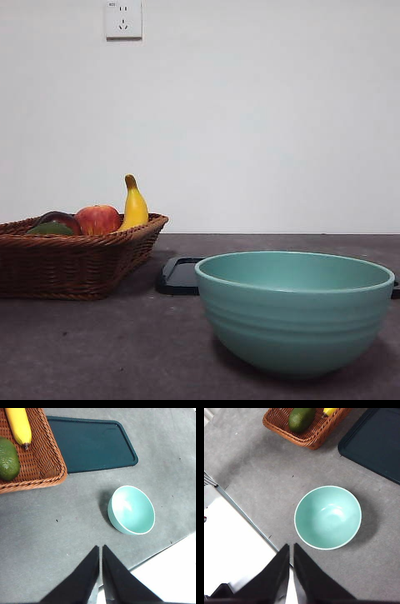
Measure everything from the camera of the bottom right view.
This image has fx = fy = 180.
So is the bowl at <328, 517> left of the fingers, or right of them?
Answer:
right
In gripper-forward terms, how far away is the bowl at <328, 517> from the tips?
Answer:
approx. 23.8cm
